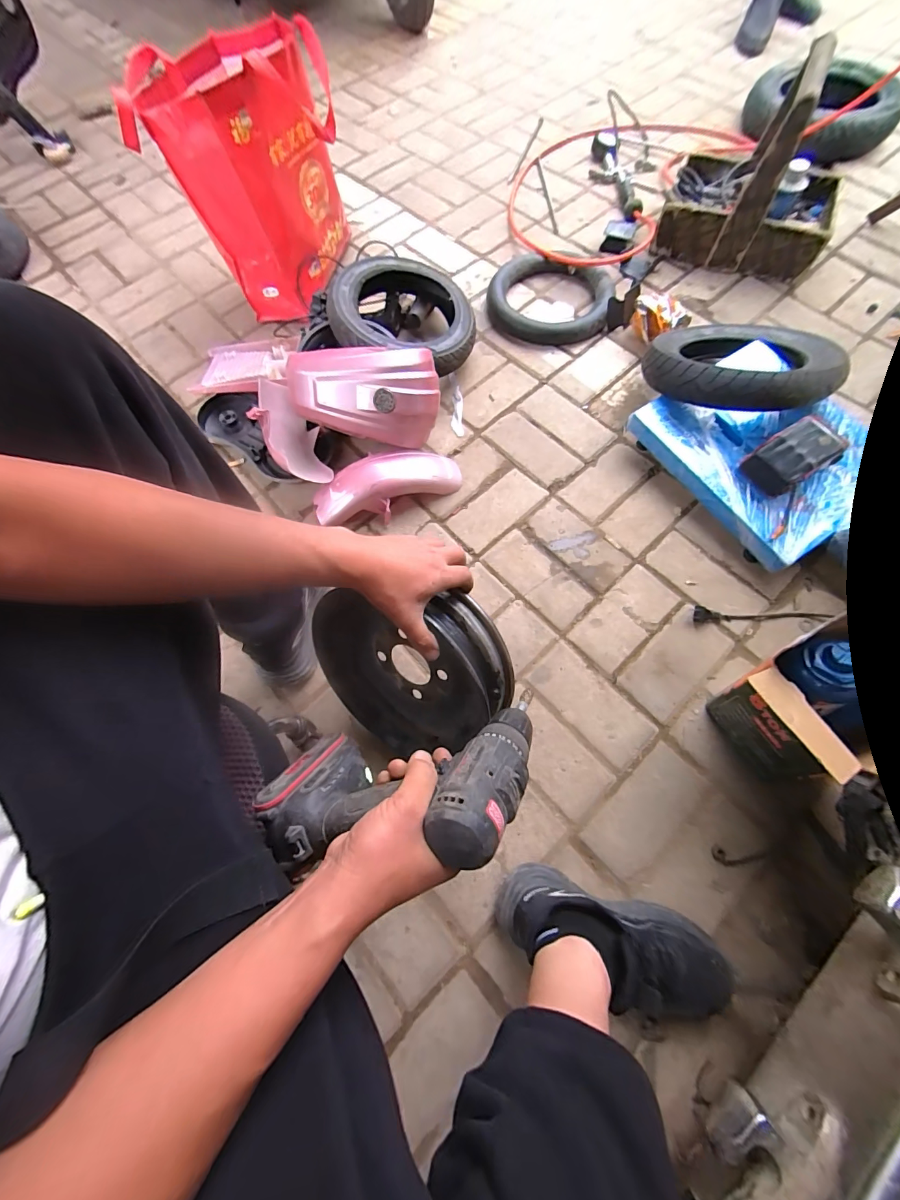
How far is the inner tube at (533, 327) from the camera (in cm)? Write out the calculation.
Opposite edges: (486, 295), (613, 295)
Real size ≈ 29.0 cm
Apparent size = 613 − 486 = 127 px
Focal length ≈ 400 px
Depth = focal length × real size / apparent size = 400 × 29.0 / 127 = 91.3 cm
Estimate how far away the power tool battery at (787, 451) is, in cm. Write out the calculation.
Opposite edges: (750, 483), (833, 430)
Real size ≈ 15.8 cm
Apparent size = √((833 − 750)² + (483 − 430)²) = 98 px
Depth = focal length × real size / apparent size = 400 × 15.8 / 98 = 64.5 cm
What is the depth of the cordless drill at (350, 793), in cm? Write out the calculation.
Opposite edges: (254, 815), (528, 765)
Real size ≈ 23.3 cm
Apparent size = √((528 − 254)² + (815 − 765)²) = 279 px
Depth = focal length × real size / apparent size = 400 × 23.3 / 279 = 33.4 cm
